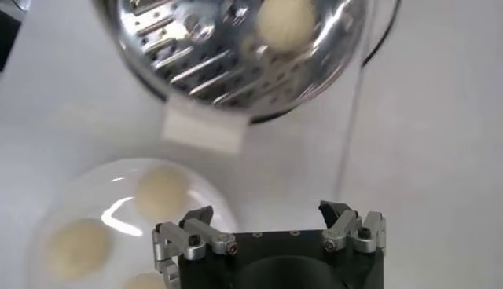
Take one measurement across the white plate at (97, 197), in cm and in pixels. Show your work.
Real span ~ 17.1 cm
Opposite edges: (90, 172), (141, 272)
Apparent span = sqrt((141 - 90)**2 + (272 - 172)**2) = 112 px
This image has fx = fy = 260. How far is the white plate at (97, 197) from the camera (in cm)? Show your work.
Distance from the camera = focal length * real span / apparent span = 260 * 17.1 / 112 = 39.7 cm
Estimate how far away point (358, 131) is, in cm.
48.5
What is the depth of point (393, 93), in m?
0.51
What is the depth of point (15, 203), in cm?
37.2
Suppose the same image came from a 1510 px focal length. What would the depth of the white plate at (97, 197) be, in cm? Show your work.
Distance from the camera = focal length * real span / apparent span = 1510 * 17.1 / 112 = 230.5 cm
